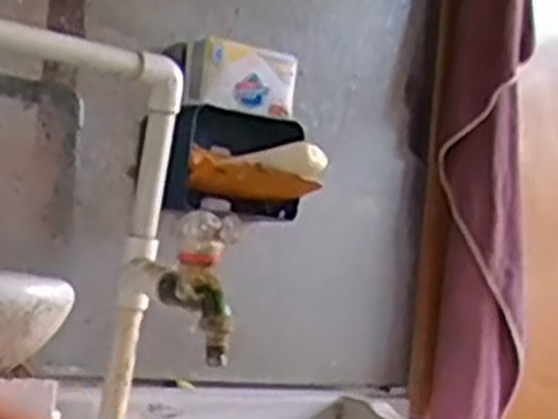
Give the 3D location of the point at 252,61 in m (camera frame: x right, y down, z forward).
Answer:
(-0.024, -0.132, 0.847)

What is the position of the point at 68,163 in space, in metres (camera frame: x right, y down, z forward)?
(-0.177, -0.039, 0.788)

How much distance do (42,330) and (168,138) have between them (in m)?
0.36

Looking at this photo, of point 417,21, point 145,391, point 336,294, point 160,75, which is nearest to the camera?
point 160,75

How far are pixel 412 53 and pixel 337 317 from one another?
0.30 metres

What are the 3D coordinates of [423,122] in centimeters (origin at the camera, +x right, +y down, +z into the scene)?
(15.5, -9.4, 104.5)

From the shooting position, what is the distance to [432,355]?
1027 millimetres

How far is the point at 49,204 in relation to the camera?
2.500ft

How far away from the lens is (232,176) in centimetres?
79.7

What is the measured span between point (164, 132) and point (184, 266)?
145 millimetres

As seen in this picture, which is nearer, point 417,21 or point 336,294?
point 336,294

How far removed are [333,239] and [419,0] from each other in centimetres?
29.7

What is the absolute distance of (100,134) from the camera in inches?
32.18

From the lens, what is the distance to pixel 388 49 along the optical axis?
1.01 m

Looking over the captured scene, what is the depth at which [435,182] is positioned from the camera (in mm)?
1042

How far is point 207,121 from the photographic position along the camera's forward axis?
33.34 inches

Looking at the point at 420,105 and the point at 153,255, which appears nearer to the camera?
the point at 153,255

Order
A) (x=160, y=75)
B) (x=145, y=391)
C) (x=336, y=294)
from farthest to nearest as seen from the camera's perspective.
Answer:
(x=336, y=294)
(x=145, y=391)
(x=160, y=75)

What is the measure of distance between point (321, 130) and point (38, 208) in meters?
0.32

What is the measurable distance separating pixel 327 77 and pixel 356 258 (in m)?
0.19

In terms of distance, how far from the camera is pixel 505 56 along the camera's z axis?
1.08 metres

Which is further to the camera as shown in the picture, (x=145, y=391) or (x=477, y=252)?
(x=477, y=252)

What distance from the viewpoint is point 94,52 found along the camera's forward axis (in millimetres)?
683
